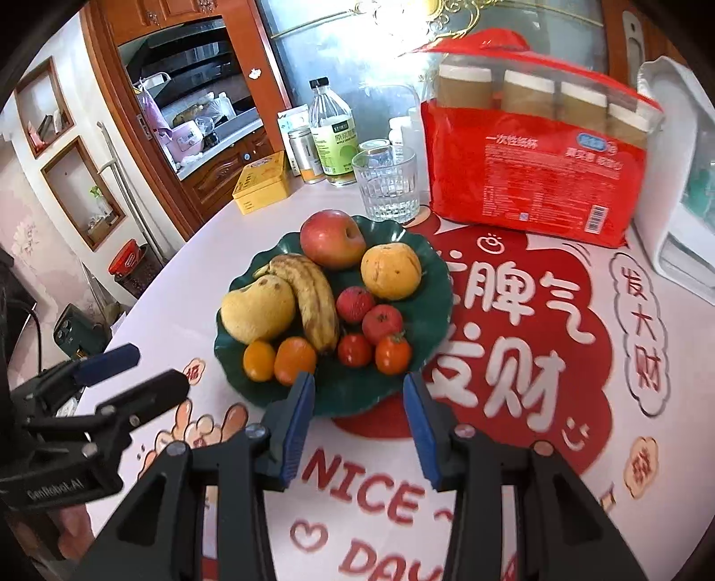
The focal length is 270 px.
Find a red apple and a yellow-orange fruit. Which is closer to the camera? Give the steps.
Red apple: pixel (331, 239), depth ≈ 26.3 cm
Yellow-orange fruit: pixel (391, 271), depth ≈ 22.7 cm
Depths: 22.7 < 26.3
Closer: yellow-orange fruit
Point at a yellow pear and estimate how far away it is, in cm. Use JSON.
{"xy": [257, 311], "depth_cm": 22.5}
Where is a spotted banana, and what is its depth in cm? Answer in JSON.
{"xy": [313, 300], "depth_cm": 23.8}
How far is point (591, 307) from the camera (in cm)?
20.9
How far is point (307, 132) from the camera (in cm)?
40.9
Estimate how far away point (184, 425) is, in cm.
22.8
